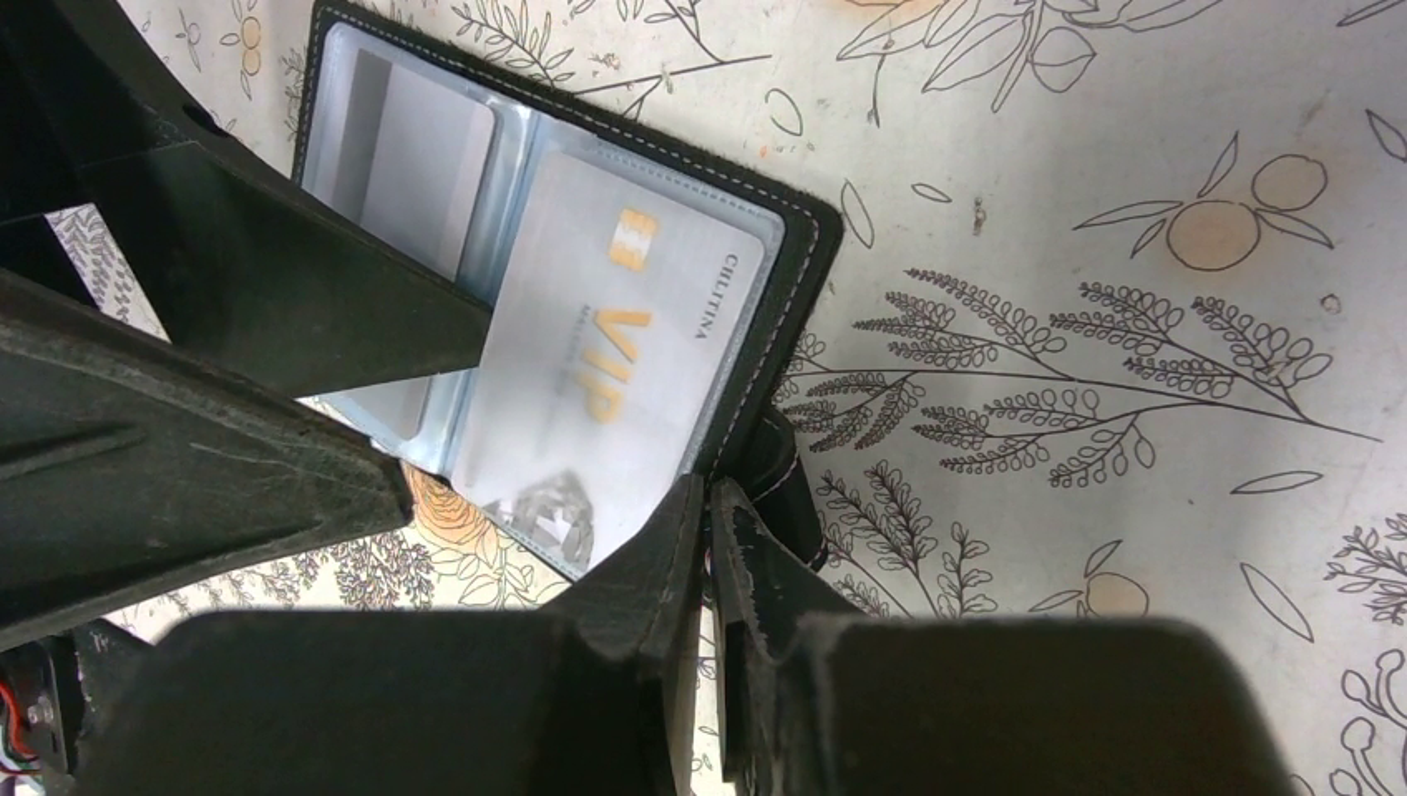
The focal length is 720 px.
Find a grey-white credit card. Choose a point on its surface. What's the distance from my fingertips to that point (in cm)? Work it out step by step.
Where the fingertips would meet: pixel (706, 494), depth ≈ 14.9 cm
Grey-white credit card: pixel (632, 274), depth ≈ 14.8 cm
Forward = object depth - fingertip depth = 14.8 - 14.9 = -0.1 cm
Right of the fingertips ≈ -1.5 cm
Down from the fingertips ≈ -4.5 cm
Distance = √(forward² + right² + down²) = √((-0.1)² + (-1.5)² + (-4.5)²) = 4.7 cm
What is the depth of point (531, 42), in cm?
16.4
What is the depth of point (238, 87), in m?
0.220
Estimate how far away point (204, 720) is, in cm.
3.1
